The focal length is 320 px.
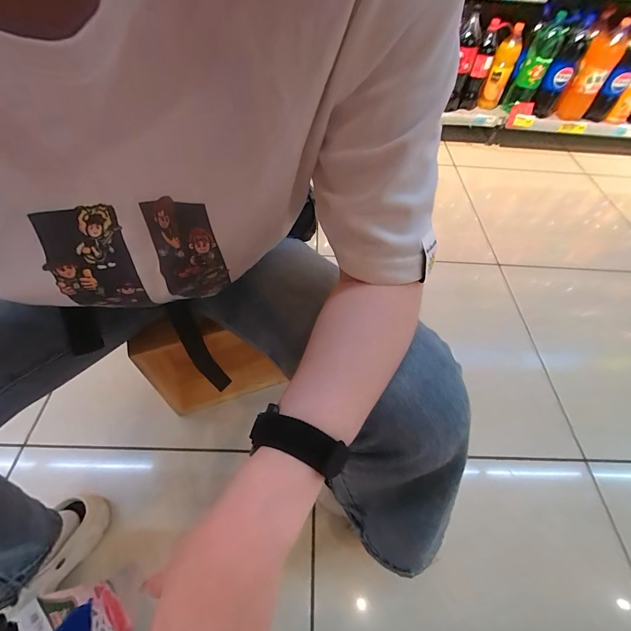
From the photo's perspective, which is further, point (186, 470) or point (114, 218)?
point (186, 470)

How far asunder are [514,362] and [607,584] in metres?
0.556

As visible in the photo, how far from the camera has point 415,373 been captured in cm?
26.0

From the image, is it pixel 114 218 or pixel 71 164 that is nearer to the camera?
pixel 71 164

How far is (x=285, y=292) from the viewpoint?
0.362m

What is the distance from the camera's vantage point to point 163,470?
2.165ft

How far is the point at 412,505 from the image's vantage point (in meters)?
0.379

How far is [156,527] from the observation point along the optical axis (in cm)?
60.8

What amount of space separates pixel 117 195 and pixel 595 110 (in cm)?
165.9

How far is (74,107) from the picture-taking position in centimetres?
17.1

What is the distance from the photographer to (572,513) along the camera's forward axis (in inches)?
25.95

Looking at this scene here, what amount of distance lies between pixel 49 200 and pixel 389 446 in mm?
298

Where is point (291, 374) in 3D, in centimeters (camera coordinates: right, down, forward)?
(-2.5, 6.1, 33.9)

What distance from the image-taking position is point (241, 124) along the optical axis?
0.596ft

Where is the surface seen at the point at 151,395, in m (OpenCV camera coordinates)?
(-0.363, 0.177, 0.716)

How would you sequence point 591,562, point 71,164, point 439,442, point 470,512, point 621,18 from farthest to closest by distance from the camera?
point 621,18, point 470,512, point 591,562, point 439,442, point 71,164

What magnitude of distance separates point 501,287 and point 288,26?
1112 millimetres

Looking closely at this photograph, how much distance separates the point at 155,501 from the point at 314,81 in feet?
2.428

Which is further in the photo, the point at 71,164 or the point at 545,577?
the point at 545,577

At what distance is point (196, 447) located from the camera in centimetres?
68.9

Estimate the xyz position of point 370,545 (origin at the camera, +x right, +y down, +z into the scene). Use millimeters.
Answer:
(77, 322, 452)

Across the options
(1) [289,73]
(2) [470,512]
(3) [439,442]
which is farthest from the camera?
(2) [470,512]

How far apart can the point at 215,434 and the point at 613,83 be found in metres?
1.719
